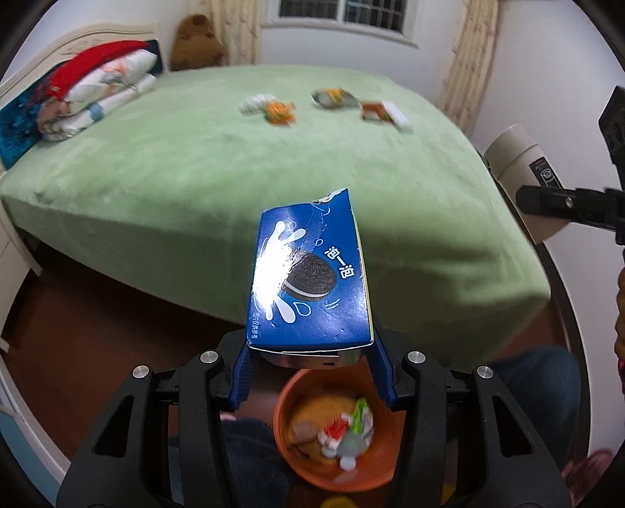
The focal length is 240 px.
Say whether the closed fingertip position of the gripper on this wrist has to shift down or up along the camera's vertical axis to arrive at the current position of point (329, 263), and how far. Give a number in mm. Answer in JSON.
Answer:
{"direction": "up", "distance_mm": 31}

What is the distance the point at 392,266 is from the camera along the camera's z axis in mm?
252

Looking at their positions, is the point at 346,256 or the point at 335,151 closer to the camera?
the point at 346,256

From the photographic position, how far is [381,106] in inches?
16.78

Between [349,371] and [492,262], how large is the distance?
31.1cm

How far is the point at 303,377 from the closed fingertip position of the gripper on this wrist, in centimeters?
26.8

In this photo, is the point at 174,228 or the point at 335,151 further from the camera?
the point at 335,151

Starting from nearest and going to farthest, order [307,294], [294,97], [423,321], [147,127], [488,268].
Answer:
[307,294] < [488,268] < [423,321] < [147,127] < [294,97]

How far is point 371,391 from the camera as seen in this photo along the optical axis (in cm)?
42.9

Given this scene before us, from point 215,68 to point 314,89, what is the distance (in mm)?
1328

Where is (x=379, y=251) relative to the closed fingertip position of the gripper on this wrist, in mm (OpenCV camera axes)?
(69, -38, 116)

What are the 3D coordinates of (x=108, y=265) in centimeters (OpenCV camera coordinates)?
(-44.5, 2.5, 37.9)

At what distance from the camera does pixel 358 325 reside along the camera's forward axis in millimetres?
84

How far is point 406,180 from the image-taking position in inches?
11.02

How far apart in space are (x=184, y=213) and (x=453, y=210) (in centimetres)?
32.5

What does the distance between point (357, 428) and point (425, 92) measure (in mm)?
2641

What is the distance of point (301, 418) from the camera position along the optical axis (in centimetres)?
41.0

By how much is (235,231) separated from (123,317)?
720 millimetres

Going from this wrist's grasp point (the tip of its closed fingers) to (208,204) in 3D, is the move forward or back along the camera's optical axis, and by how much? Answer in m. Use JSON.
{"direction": "forward", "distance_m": 0.120}

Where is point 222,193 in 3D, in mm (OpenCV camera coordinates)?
(-103, -69, 253)

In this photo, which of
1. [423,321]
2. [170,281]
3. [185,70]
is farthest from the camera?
[185,70]

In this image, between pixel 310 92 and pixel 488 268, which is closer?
pixel 488 268

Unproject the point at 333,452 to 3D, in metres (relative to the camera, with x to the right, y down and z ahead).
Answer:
(0.038, 0.384, 0.350)

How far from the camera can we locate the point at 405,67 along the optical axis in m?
1.676

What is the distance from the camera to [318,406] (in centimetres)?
43.1

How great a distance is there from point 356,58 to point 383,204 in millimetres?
2370

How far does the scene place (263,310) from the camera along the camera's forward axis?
8.9cm
